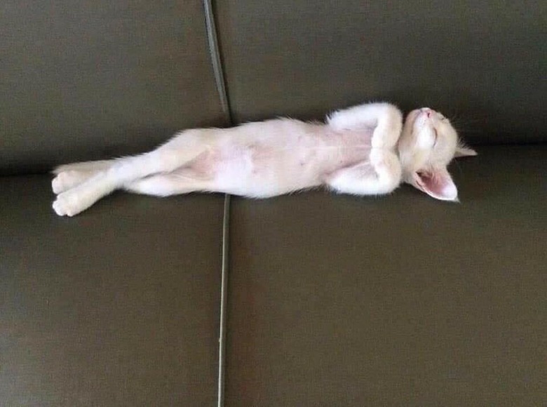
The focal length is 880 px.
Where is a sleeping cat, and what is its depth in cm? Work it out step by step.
Pixel: (283, 159)
Edges: (52, 184), (469, 149)
Apparent size = √((469 - 52)² + (184 - 149)²) = 418 px
Actual size ≈ 35.0 cm
Depth = focal length · actual size / apparent size = 880 · 35.0 / 418 = 73.7 cm
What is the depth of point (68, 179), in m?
0.705
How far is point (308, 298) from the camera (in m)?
0.636
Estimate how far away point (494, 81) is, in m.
0.718
